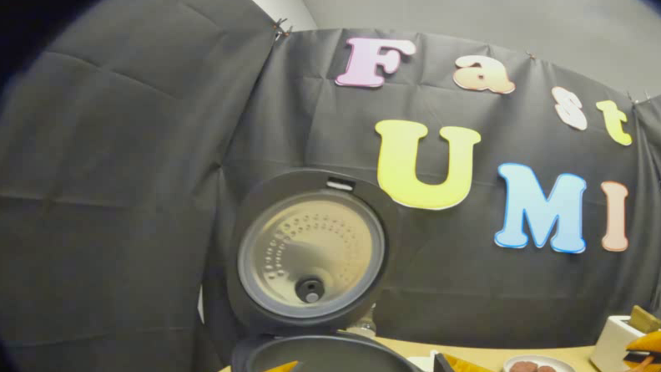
Depth ordering question: the surface at [224, 121] in front of the surface at [192, 207] relative to the camera? Answer yes or no.

No

Which is nearest the camera out of the surface at [508, 311] and the surface at [354, 63]?

surface at [508, 311]

Which is nearer to the camera, would you say: the surface at [322, 192] or the surface at [487, 262]?

surface at [322, 192]

In this picture, how far from the camera is the surface at [577, 267]? In cm, please. Roughly is fine. Leave out the unit.

60

